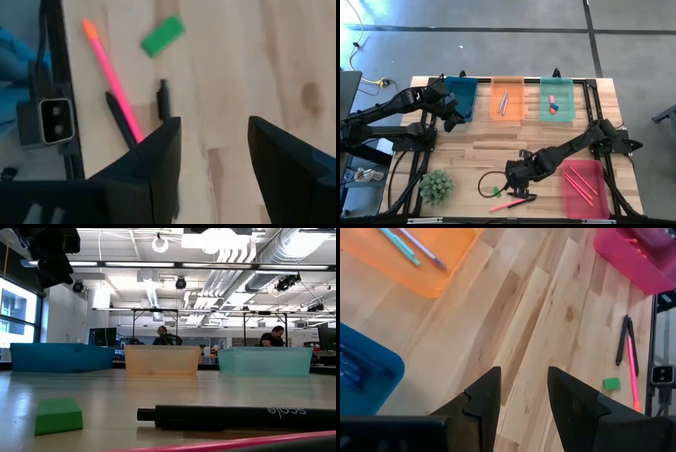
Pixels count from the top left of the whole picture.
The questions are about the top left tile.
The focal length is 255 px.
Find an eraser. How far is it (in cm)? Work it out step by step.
Location: (163, 35)
Endpoints: (144, 51), (181, 20)
Size in the image = √((181 - 144)² + (51 - 20)²) = 48 px
True size ≈ 5.2 cm
Depth = focal length × true size / size in the image = 255 × 5.2 / 48 = 27.6 cm
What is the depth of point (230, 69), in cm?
26.4
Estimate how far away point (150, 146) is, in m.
0.08
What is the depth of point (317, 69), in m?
0.25
